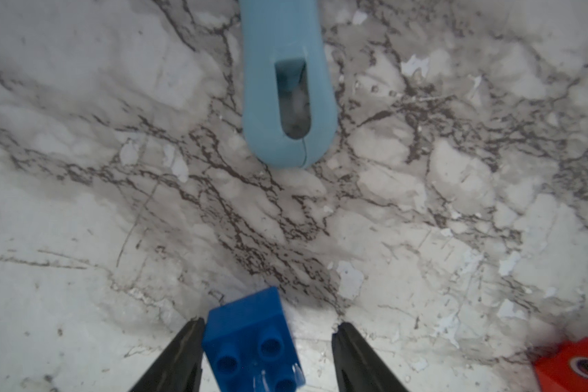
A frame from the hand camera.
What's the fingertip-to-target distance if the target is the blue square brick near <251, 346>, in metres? The blue square brick near <251, 346> is 0.015 m away.
